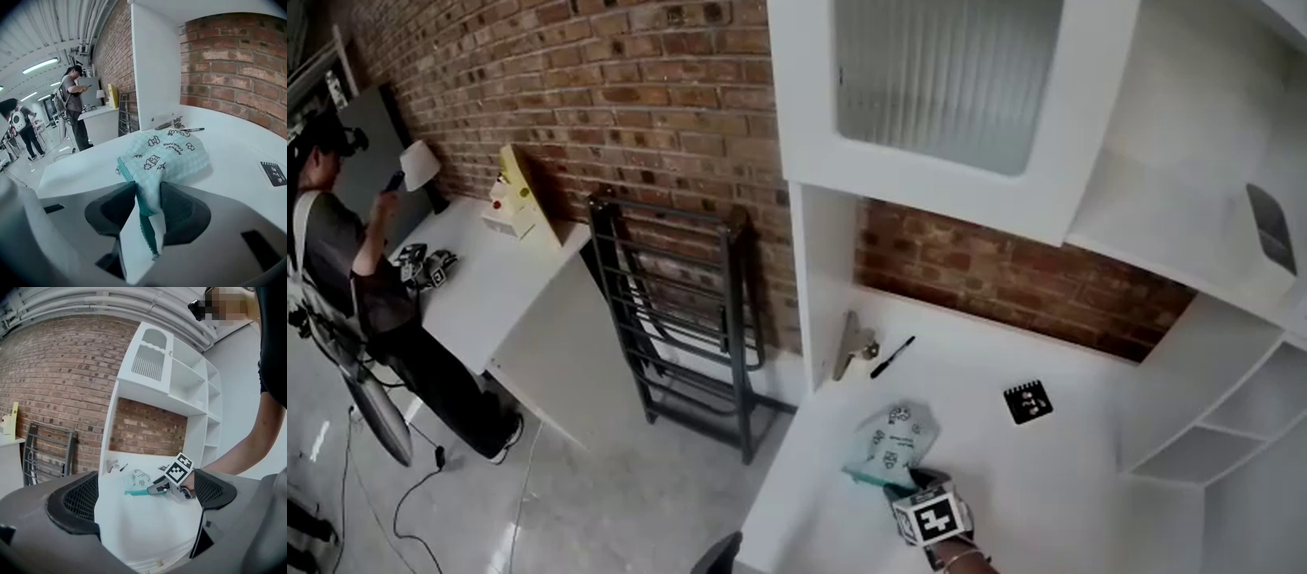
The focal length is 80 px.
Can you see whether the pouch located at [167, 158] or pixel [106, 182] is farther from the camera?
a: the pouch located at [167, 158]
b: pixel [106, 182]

b

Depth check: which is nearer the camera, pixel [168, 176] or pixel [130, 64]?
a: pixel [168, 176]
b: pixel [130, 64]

a

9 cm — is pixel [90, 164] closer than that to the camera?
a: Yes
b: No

b

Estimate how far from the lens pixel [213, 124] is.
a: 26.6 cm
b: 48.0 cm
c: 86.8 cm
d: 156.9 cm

a

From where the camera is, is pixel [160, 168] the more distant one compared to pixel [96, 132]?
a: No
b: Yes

a

